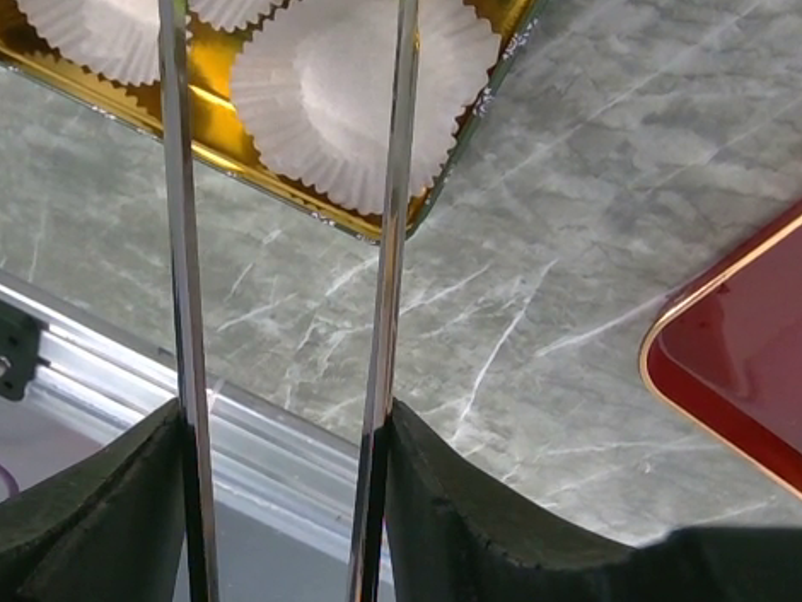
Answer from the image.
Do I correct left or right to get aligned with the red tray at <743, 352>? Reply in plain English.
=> The side of the gripper that the red tray at <743, 352> is on is the right.
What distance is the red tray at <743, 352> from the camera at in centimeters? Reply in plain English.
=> The camera sees the red tray at <743, 352> at a depth of 26.4 cm.
